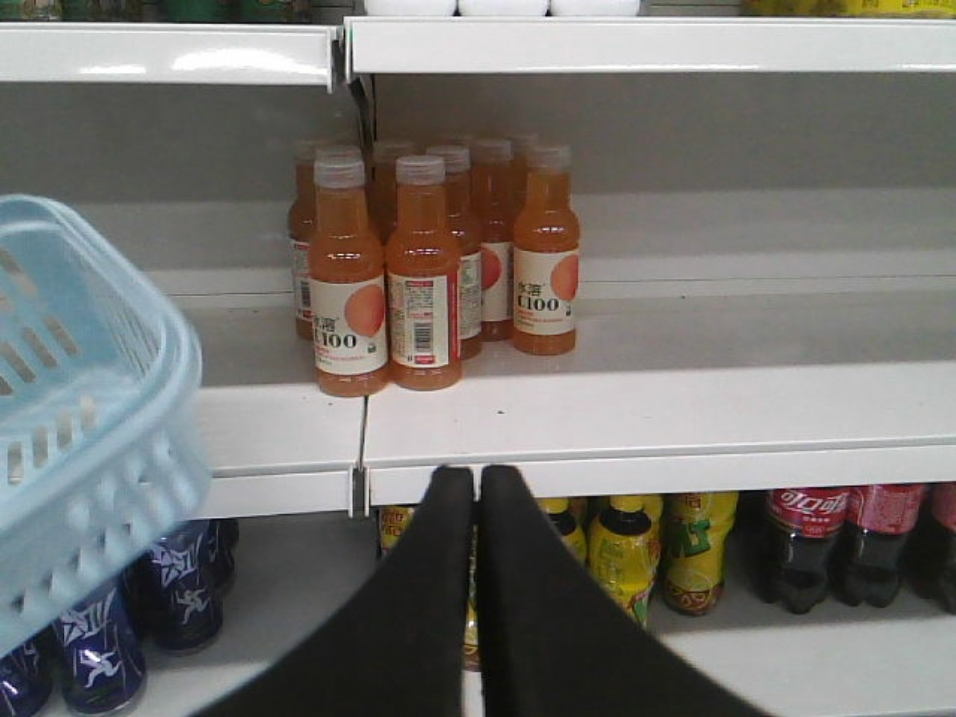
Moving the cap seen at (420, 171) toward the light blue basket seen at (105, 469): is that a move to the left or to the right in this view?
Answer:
left
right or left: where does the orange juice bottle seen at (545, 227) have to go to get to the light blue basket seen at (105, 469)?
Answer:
left
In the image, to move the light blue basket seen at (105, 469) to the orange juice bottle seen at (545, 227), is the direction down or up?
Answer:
up
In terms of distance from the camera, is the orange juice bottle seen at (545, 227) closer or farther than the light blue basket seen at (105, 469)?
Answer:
farther
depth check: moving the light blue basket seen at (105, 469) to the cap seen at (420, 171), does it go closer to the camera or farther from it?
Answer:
farther
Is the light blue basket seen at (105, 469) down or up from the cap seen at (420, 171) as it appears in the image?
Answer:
down
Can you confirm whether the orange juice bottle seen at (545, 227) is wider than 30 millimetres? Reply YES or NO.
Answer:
YES
